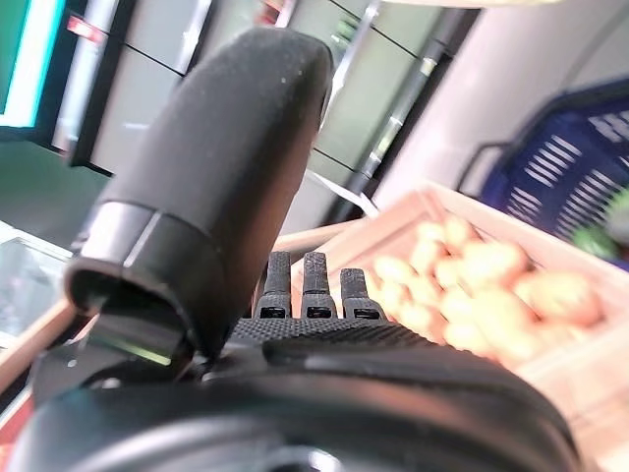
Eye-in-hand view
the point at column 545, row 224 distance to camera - 60.8 centimeters
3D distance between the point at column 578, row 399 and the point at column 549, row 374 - 4.1 centimeters
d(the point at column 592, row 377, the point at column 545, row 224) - 47.7 centimeters
